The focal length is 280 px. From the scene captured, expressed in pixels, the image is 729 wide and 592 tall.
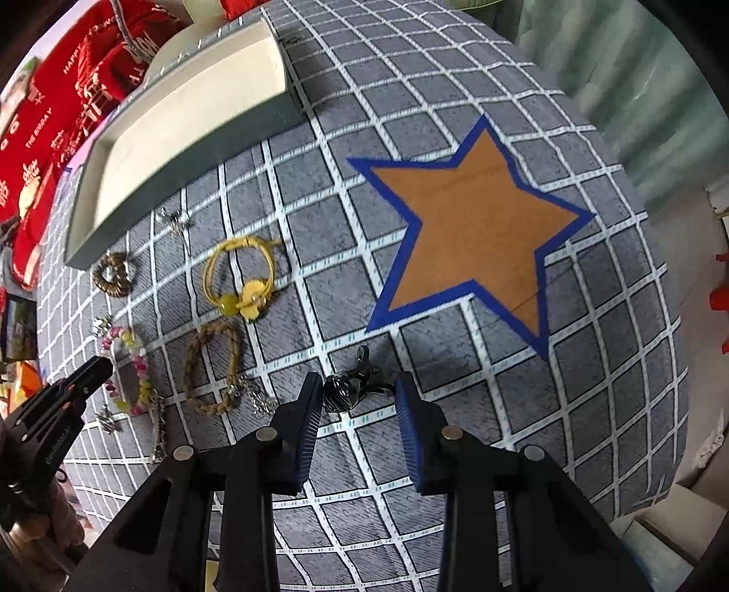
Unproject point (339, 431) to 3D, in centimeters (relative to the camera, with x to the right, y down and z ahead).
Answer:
(-1.0, 6.5, 14.2)

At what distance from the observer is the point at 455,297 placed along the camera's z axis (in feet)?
0.457

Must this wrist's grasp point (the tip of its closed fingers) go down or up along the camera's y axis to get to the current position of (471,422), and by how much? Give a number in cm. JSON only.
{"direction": "down", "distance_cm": 2.2}

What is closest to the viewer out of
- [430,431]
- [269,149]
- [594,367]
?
[430,431]

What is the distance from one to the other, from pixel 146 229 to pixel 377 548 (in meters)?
0.299

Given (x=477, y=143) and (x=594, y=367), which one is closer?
(x=594, y=367)

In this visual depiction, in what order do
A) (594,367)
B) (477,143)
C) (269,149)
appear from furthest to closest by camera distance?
1. (269,149)
2. (477,143)
3. (594,367)

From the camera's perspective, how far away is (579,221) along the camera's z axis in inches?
5.13

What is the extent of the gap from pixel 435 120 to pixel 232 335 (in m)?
0.191

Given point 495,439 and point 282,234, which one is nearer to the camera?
point 495,439

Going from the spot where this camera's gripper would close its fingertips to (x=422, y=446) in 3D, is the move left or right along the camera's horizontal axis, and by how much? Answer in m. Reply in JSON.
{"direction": "right", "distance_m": 0.017}

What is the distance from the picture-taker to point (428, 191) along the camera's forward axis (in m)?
0.148

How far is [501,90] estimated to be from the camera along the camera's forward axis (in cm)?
14.8

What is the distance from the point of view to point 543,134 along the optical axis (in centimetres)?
14.0

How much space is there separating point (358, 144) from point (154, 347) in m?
0.203

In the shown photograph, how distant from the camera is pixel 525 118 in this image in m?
0.143

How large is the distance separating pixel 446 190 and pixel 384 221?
0.138 ft

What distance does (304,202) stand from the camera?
0.520 feet

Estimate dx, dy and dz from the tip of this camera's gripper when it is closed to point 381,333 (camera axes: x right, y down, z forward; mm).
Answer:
(11, -25, 15)

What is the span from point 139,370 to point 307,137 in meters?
0.214

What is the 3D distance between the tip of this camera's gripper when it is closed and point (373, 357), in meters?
0.020

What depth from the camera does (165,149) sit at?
7.51 inches

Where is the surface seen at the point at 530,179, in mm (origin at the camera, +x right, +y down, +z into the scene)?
(110, -84, 139)

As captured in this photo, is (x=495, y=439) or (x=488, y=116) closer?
(x=495, y=439)

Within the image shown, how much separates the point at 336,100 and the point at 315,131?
0.034 meters

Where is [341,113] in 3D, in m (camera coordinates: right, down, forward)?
(-0.011, -0.141, 0.163)

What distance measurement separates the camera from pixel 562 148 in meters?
0.135
